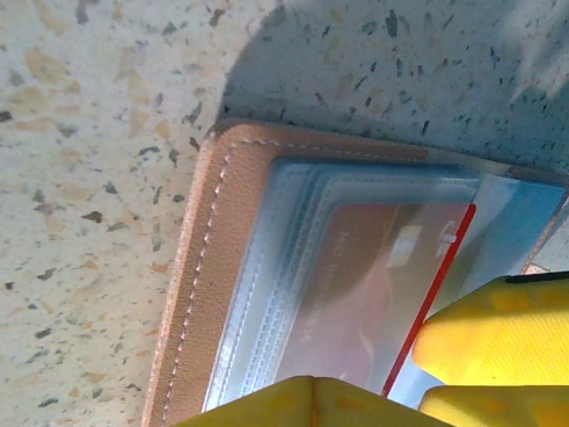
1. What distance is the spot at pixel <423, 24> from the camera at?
approx. 9.1 cm
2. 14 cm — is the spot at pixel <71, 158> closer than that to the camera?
yes
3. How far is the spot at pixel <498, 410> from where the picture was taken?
approx. 9.2 cm
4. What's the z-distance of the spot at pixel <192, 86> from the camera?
approx. 6.9 cm
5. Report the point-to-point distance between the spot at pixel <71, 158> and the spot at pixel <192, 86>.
approx. 2.0 cm
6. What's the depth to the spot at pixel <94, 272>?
approx. 7.3 cm
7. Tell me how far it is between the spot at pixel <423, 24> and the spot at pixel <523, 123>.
approx. 6.5 cm
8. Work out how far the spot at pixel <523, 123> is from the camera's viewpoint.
approx. 13.6 cm
